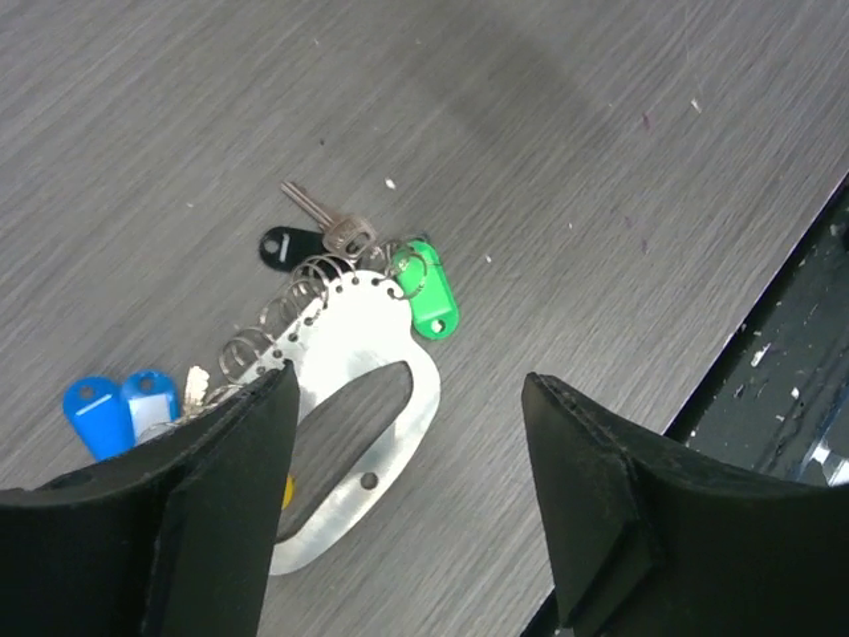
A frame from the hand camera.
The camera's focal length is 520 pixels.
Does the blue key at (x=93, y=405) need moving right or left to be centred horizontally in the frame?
right
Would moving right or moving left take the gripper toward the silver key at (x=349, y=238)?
left
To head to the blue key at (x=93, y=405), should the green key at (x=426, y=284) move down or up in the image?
down
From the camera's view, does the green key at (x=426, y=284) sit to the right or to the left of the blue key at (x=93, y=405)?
right
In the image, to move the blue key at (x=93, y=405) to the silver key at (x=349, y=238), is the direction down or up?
up
